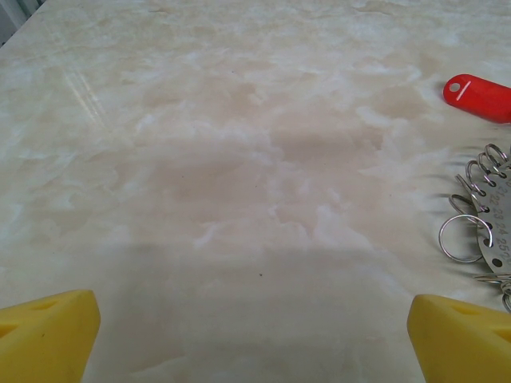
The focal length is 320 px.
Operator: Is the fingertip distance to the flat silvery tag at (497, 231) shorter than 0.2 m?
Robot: yes
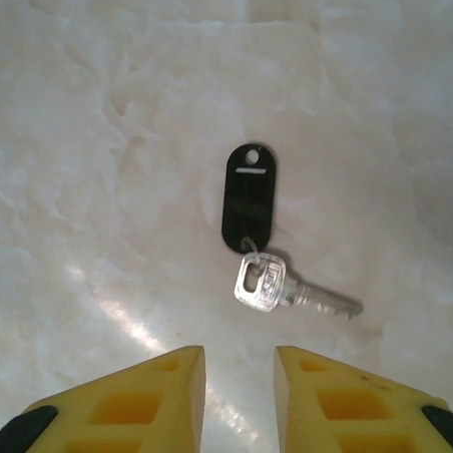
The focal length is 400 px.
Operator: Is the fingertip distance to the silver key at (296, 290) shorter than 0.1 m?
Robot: yes
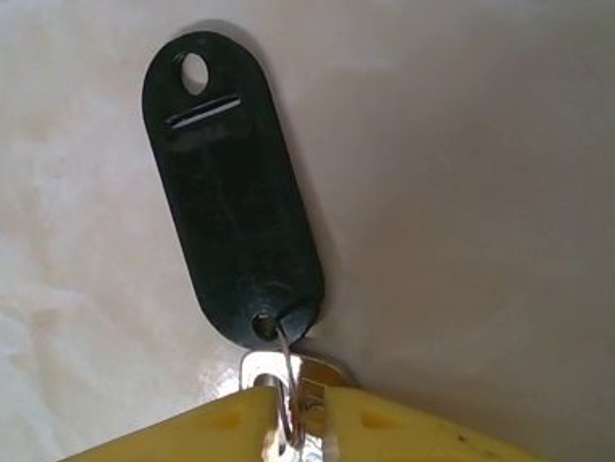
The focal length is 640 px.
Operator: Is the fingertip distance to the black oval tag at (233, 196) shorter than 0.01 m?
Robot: no
